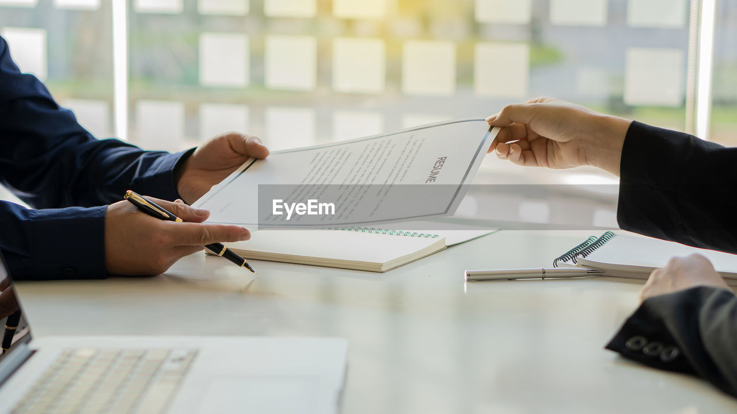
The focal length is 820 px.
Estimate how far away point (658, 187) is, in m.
0.82
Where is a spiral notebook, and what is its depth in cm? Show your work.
Position in the image: (349, 246)
Opposite edges: (232, 249), (493, 231)
Span in pixels = √((493 − 232)² + (249 − 231)²) = 262 px
True span ≈ 27.2 cm
Distance from the camera = focal length × true span ÷ span in pixels = 820 × 27.2 ÷ 262 = 85.1 cm
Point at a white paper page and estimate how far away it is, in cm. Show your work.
Position in the image: (363, 170)
Opposite edges: (195, 203), (485, 154)
Span in pixels = √((485 − 195)² + (203 − 154)²) = 294 px
True span ≈ 27.9 cm
Distance from the camera = focal length × true span ÷ span in pixels = 820 × 27.9 ÷ 294 = 77.8 cm
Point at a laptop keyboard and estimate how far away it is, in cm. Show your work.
Position in the image: (108, 380)
Opposite edges: (14, 409), (188, 367)
Span in pixels = √((188 − 14)² + (409 − 367)²) = 179 px
True span ≈ 11.4 cm
Distance from the camera = focal length × true span ÷ span in pixels = 820 × 11.4 ÷ 179 = 52.2 cm
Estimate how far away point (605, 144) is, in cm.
87.2
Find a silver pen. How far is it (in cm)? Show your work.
Position in the image: (527, 273)
Opposite edges: (463, 275), (602, 272)
Span in pixels = √((602 − 463)² + (275 − 272)²) = 139 px
True span ≈ 13.0 cm
Distance from the camera = focal length × true span ÷ span in pixels = 820 × 13.0 ÷ 139 = 76.7 cm
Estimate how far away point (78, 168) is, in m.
1.01
